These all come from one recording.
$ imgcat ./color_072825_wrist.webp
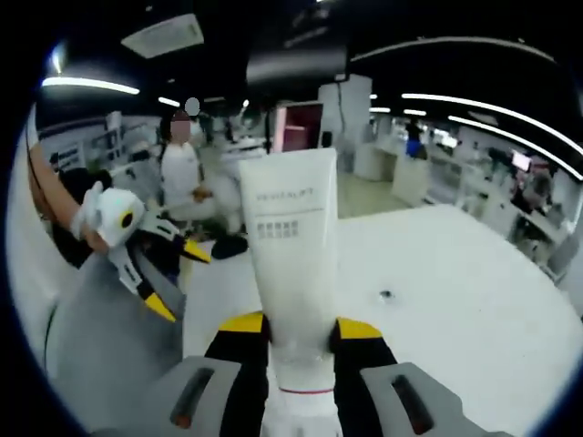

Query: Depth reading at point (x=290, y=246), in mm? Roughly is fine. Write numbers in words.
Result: Eighty-six millimetres
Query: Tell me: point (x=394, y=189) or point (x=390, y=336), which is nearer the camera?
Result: Point (x=390, y=336)
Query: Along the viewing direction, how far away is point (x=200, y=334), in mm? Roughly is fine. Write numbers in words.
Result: Two hundred sixty millimetres
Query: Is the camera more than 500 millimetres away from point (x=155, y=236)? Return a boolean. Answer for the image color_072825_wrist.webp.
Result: False
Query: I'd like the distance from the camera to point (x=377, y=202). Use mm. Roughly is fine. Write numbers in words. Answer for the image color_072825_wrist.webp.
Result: Two thousand six hundred seventy-four millimetres
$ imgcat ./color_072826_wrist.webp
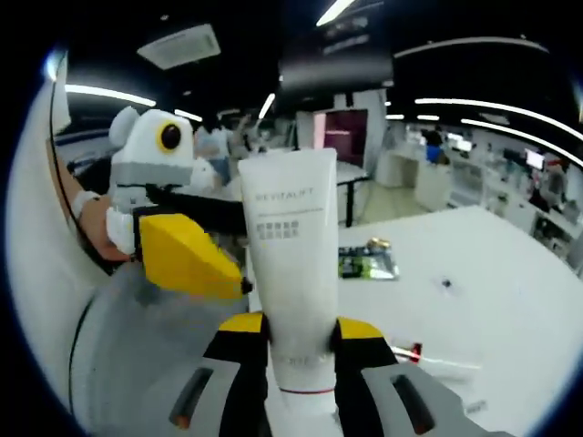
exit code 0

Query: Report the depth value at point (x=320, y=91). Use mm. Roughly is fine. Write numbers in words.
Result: Five hundred eighty millimetres
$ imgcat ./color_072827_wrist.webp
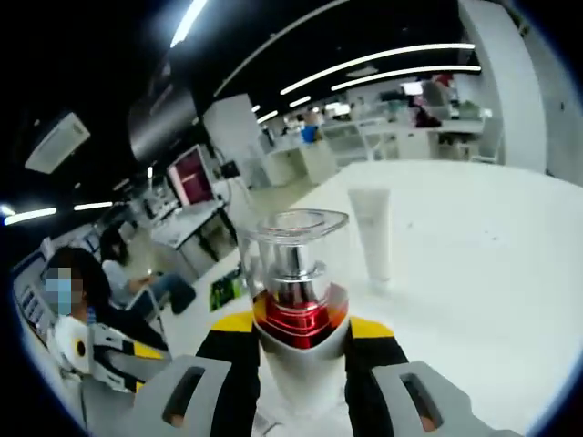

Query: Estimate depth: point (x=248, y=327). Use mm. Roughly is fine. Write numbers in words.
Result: Eighty-two millimetres
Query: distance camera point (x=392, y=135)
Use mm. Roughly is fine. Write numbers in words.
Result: One thousand nine hundred eight millimetres
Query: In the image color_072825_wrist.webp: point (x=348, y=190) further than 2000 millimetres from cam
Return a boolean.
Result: True
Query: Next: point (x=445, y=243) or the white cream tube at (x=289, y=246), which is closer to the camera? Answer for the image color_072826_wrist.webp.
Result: The white cream tube at (x=289, y=246)
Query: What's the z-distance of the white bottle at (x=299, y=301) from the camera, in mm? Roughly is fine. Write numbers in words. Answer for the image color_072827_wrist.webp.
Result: Seventy-one millimetres
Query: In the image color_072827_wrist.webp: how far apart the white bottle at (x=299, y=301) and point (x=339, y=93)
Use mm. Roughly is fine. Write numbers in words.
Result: Five thousand two hundred forty-nine millimetres
